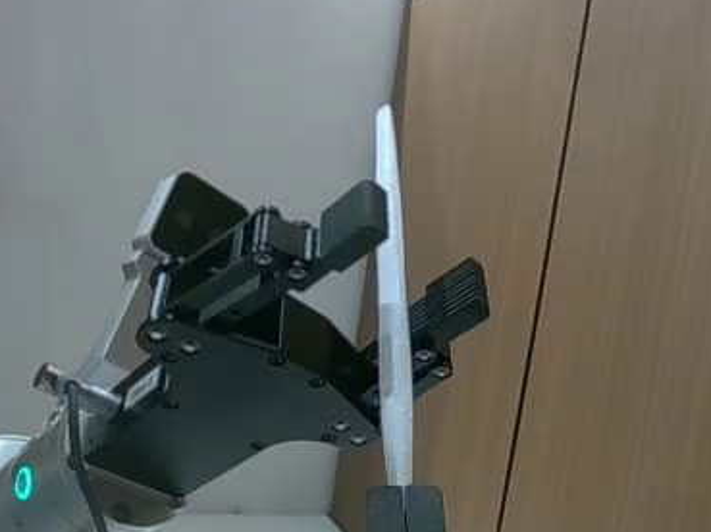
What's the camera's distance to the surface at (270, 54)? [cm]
84.2 cm

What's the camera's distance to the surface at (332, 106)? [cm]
87.6 cm

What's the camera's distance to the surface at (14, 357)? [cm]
78.3 cm

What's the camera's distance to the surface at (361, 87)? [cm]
88.6 cm

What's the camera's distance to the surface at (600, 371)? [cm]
53.5 cm

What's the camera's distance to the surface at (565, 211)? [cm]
59.3 cm

